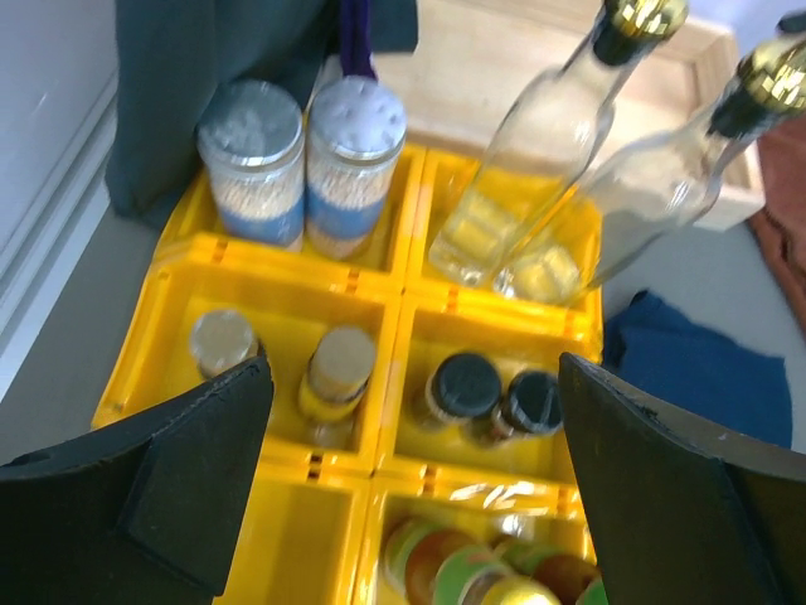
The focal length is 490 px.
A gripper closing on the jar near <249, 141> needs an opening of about 5.3 cm.
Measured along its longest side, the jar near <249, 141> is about 10.2 cm.
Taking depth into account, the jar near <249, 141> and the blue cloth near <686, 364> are 38.8 cm apart.
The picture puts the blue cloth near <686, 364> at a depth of 42.2 cm.
